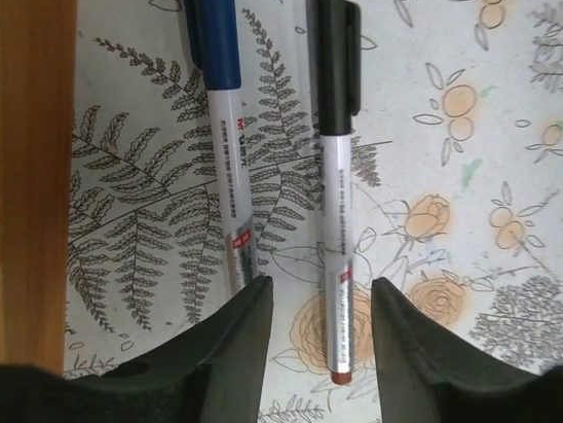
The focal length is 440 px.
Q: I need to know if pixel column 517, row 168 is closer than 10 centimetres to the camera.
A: Nope.
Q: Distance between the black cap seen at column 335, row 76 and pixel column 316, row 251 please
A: ~6.3 centimetres.
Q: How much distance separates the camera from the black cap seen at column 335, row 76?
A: ~13.4 centimetres.
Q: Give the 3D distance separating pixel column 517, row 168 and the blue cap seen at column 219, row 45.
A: ~11.7 centimetres.
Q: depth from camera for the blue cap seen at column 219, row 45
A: ~12.8 centimetres.
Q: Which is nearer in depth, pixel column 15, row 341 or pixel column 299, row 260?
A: Pixel column 15, row 341.
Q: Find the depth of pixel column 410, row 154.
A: ~15.6 centimetres.
